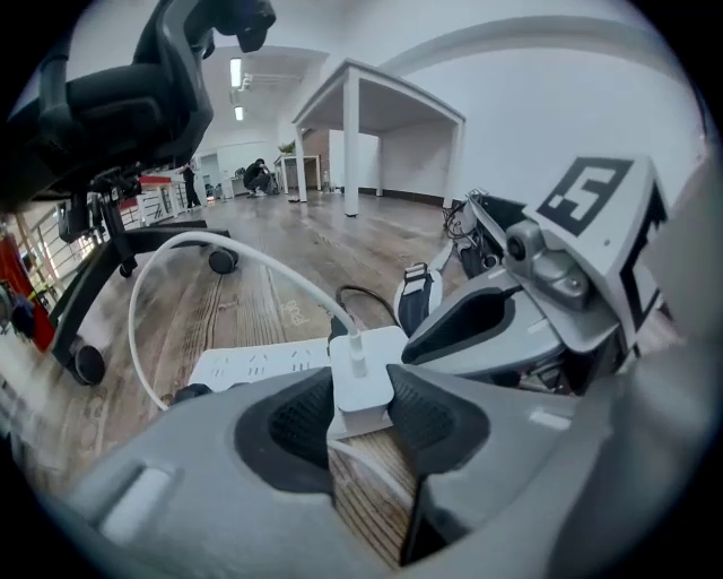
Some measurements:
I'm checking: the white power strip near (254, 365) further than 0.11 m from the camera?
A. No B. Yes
B
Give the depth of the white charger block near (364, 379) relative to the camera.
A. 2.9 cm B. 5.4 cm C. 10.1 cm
C
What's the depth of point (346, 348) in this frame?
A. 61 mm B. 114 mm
B
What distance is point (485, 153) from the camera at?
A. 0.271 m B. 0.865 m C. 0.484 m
B
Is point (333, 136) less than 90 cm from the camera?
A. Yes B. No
B
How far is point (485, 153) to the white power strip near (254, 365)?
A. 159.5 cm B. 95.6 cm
A
